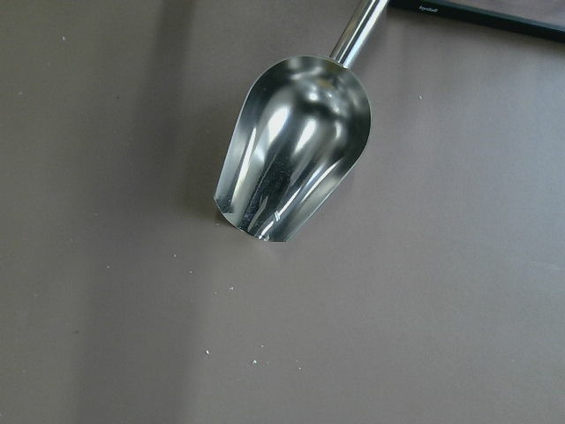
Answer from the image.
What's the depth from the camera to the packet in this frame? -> This photo doesn't show any packet.
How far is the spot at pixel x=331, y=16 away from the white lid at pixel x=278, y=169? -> The camera can't see the white lid from here.
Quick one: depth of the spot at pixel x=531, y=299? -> The depth is 35.3 centimetres.
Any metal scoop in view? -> yes
